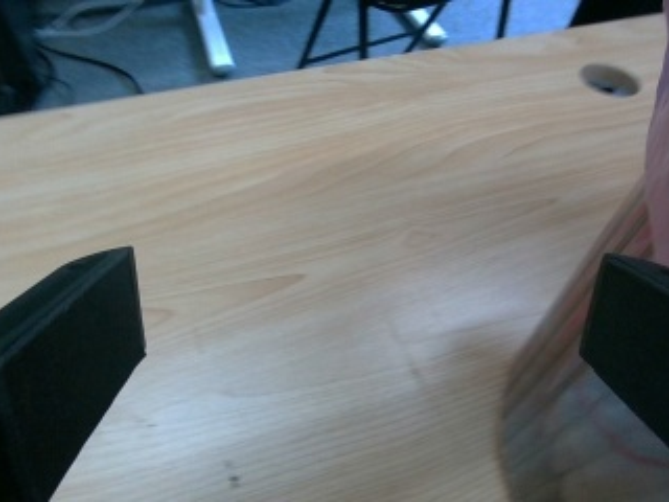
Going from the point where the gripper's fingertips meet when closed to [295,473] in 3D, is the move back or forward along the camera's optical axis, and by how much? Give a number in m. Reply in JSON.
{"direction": "forward", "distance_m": 0.076}

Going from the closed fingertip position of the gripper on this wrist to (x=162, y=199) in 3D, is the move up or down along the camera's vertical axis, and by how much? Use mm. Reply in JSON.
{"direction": "up", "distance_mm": 39}

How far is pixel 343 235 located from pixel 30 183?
20.1 centimetres

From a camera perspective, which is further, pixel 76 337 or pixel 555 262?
pixel 555 262

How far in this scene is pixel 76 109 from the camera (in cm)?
32.6

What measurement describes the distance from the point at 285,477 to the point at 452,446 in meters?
0.074

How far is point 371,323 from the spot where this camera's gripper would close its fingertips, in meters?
0.127

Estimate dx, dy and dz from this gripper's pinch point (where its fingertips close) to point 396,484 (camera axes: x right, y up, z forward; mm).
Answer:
(20, -90, 77)

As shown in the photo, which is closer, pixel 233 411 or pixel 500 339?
pixel 233 411

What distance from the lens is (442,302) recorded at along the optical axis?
24.7 cm

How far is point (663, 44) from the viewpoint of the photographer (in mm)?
440

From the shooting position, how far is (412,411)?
210 millimetres

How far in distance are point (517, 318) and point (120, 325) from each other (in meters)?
0.215

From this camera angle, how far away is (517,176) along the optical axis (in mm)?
313

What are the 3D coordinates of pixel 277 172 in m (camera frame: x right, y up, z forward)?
(-0.038, 0.052, 0.299)

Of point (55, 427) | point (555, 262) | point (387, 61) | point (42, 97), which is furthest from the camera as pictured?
point (42, 97)

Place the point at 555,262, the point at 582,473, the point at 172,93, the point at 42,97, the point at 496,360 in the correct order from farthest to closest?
the point at 42,97
the point at 172,93
the point at 555,262
the point at 496,360
the point at 582,473

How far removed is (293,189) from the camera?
29.1 centimetres

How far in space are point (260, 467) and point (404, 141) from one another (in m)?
0.234

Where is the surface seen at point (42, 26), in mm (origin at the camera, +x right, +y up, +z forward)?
(-997, 769, 1508)

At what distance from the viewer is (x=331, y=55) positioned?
4.090 ft

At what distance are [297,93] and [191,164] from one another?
109 millimetres

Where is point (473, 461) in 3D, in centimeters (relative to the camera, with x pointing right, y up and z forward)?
(6.0, -9.2, 19.9)

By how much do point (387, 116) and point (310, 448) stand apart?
0.245 meters

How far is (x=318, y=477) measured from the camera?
19.0 cm

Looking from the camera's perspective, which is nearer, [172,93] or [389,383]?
[389,383]

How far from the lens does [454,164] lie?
31.5cm
